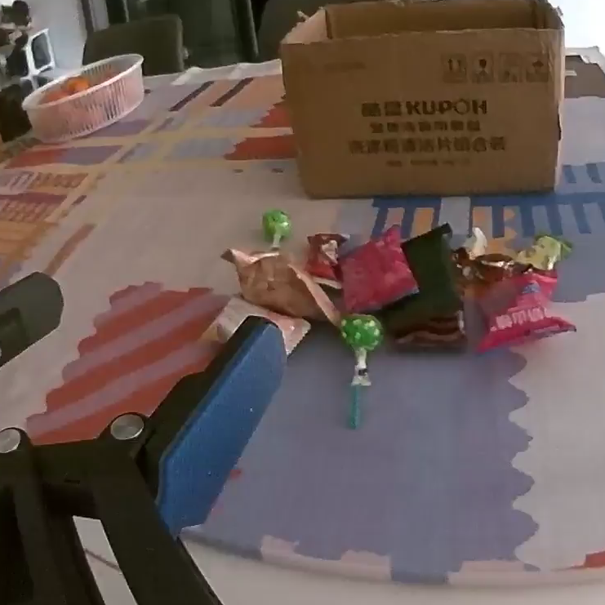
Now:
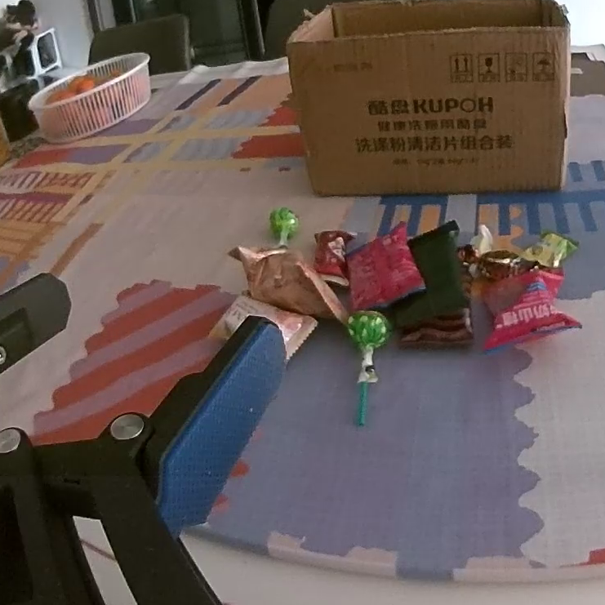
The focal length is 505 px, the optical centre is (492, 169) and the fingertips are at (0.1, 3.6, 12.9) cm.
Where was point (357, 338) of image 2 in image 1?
[350, 340]
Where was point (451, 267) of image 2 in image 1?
[444, 269]
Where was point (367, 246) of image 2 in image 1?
[361, 248]
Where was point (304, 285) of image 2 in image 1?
[297, 287]
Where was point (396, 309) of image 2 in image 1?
[389, 311]
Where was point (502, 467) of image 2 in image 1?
[496, 470]
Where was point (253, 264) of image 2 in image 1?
[246, 267]
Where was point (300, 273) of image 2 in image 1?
[292, 276]
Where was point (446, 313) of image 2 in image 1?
[439, 315]
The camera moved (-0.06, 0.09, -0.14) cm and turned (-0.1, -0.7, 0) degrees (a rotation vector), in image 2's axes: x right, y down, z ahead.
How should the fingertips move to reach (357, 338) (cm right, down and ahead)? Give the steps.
In image 1: (350, 340)
Lens distortion: too large to triangulate
Depth by eye ~ 28.5 cm
Right of the camera ~ -8.2 cm
Down from the camera ~ 10.2 cm
From the fingertips = (right, down, depth) - fingertips = (-8.2, 10.2, 28.5) - (0.1, 3.6, 12.9) = (-8.3, 6.6, 15.6) cm
Between the fingers? no
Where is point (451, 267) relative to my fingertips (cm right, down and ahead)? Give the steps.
In image 1: (444, 269)
Lens distortion: small
Corrected for the turn = (444, 269) rotated by (0.1, 0.7, 0) degrees = (450, 268)
Parallax in x = 450 - 451 = -1 px, too small to triangulate
Depth by eye ~ 32.3 cm
Right of the camera = (x - centre x) * depth / focal length = (451 - 492) * 32.3 / 505 = -2.6 cm
Down from the camera = (y - centre y) * depth / focal length = (267 - 169) * 32.3 / 505 = 6.3 cm
From the fingertips = (right, down, depth) - fingertips = (-2.6, 6.3, 32.3) - (0.1, 3.6, 12.9) = (-2.7, 2.7, 19.4) cm
Between the fingers? no
